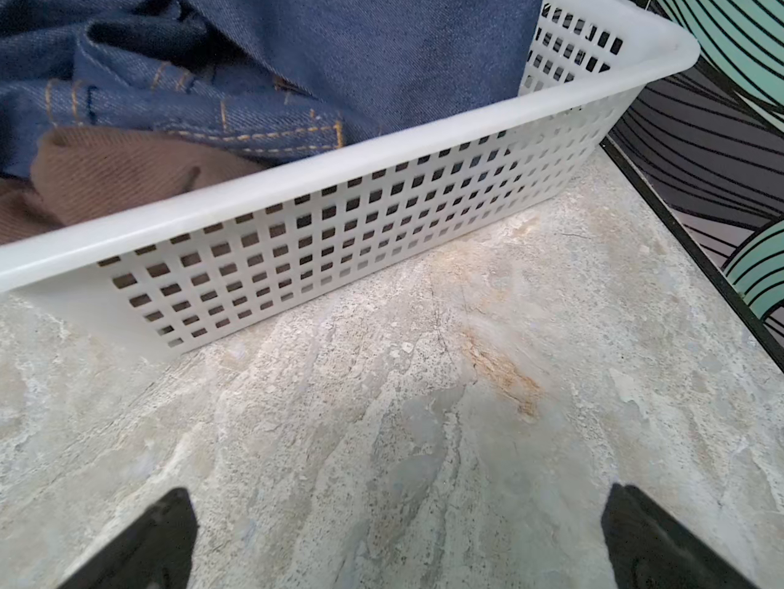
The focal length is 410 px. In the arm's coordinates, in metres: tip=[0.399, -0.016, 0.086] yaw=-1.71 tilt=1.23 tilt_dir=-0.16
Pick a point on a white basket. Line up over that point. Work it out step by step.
White basket: at (167, 273)
Spot straight below the gripper: (378, 582)
Offset right in the picture ≈ -0.082 m
Offset up in the picture ≈ 0.073 m
Picture right, in the arm's axes = (cos(yaw), sin(yaw)) = (cos(-1.71), sin(-1.71)) = (-0.139, -0.990)
Picture up, in the arm's axes = (-sin(yaw), cos(yaw)) = (0.990, -0.139)
Move = offset right · picture right + offset up · picture up = -0.082 · (-0.139, -0.990) + 0.073 · (0.990, -0.139) = (0.084, 0.071) m
Target = tip + move = (0.399, -0.016) + (0.084, 0.071) = (0.483, 0.055) m
Distance to move = √(0.084² + 0.071²) = 0.110 m
Already lined up (within 0.02 m)? 0.110 ≥ 0.02, so no
